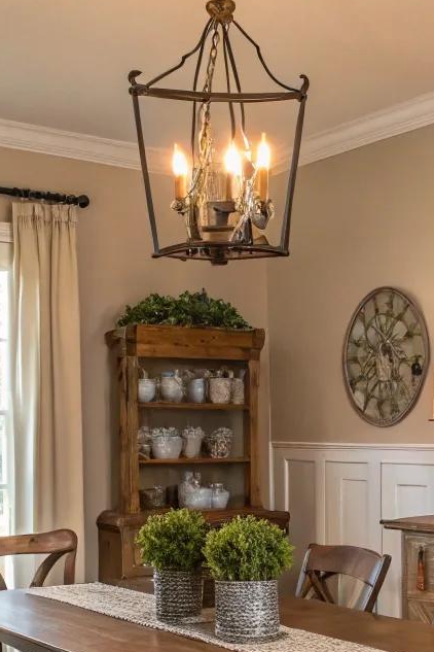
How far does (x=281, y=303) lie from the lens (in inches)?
244

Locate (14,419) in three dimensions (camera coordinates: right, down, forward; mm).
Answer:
(-996, 473, 5480)

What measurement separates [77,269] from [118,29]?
168 centimetres

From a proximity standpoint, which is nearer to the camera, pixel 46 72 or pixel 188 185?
pixel 188 185

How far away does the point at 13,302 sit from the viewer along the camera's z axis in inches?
218

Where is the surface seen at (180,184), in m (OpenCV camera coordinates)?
(-0.08, -0.34, 2.75)

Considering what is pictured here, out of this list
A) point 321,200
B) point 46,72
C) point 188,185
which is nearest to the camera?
point 188,185

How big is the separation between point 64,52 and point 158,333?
59.7 inches

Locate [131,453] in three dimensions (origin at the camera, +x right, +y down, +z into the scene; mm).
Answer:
(-432, 648, 5504)

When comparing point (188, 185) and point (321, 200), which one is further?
point (321, 200)

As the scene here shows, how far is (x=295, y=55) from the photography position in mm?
4533

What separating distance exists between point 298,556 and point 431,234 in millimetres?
1995

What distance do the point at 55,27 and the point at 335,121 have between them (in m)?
1.66

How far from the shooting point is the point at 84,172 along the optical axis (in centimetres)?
590

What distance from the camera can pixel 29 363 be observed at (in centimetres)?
546

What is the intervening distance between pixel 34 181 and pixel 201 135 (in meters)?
3.14

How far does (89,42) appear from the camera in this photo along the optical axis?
14.7 ft

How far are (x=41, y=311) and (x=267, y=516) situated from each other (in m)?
1.55

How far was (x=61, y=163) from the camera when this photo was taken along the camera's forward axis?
5.83 meters

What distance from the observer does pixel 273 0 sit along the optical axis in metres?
4.00

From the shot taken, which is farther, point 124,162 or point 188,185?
point 124,162

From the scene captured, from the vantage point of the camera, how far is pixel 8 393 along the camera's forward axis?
554 centimetres

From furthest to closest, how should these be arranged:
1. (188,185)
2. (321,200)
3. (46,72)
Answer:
(321,200)
(46,72)
(188,185)
